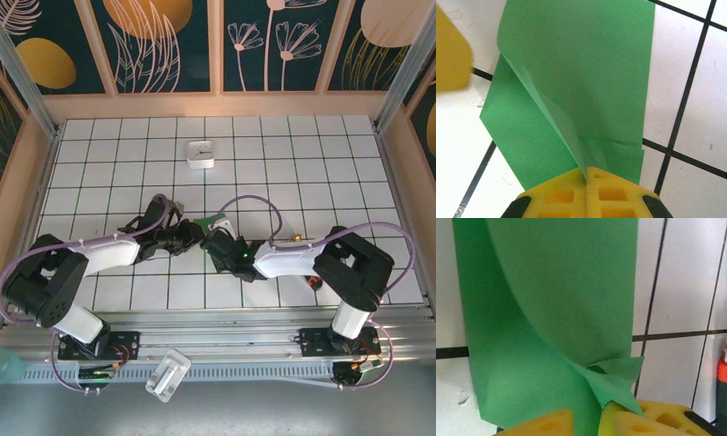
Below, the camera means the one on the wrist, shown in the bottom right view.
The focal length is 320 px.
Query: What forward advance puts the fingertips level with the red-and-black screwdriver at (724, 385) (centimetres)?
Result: 17.9 cm
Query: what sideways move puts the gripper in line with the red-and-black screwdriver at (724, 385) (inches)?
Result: right by 5.3 in
